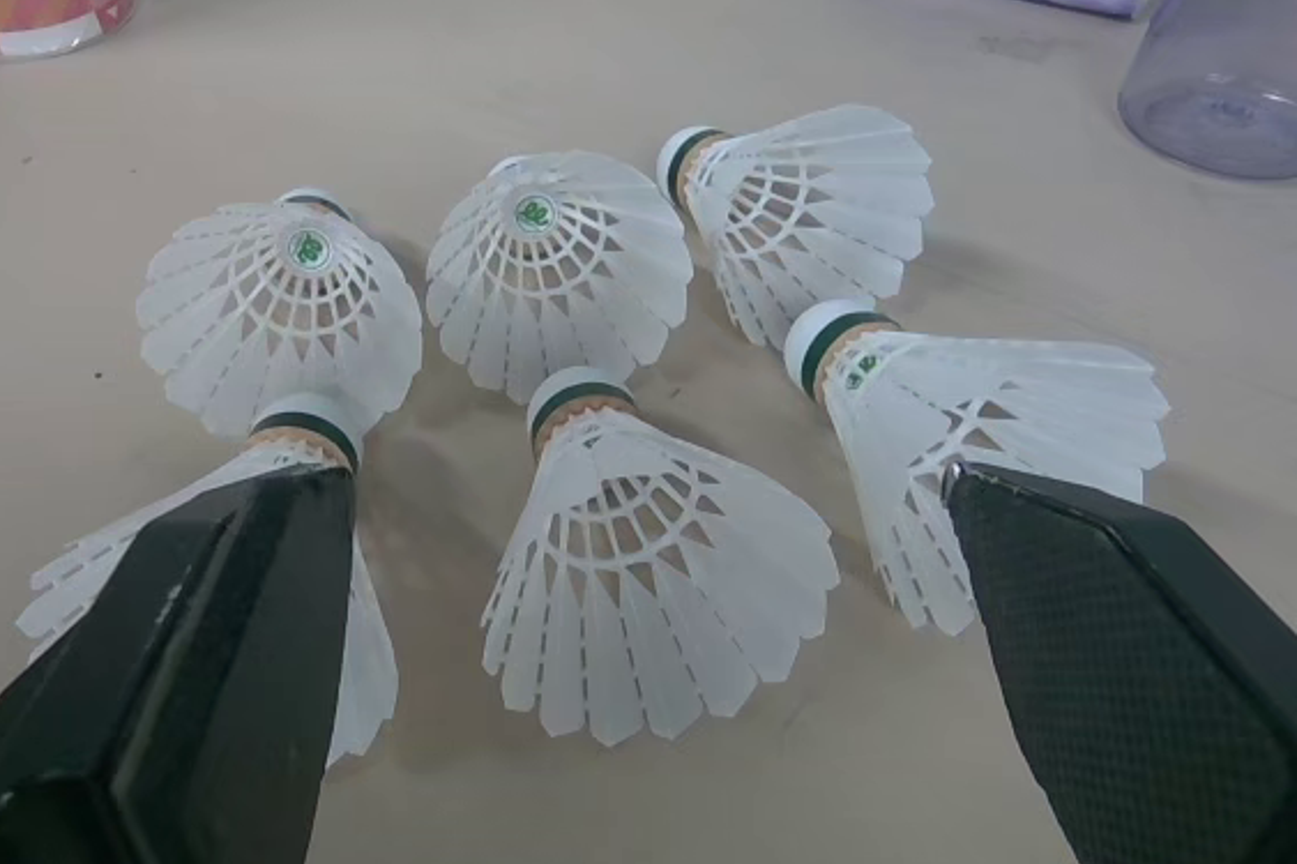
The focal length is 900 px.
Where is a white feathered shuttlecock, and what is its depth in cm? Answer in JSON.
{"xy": [915, 404], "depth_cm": 18.0}
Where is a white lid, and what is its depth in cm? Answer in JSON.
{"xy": [814, 323], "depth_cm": 21.3}
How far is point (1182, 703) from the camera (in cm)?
6.4
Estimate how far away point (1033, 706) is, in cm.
8.4
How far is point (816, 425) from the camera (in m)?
0.22
